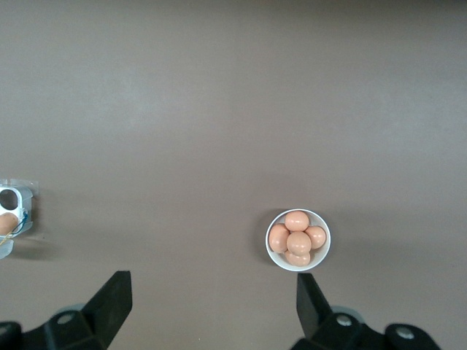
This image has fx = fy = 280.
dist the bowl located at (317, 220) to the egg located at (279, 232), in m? about 0.076 m
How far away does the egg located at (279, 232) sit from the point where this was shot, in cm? about 51.6 cm
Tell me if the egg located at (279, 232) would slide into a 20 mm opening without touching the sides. no
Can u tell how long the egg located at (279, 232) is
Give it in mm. about 51 mm
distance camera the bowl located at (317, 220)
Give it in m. about 0.529 m
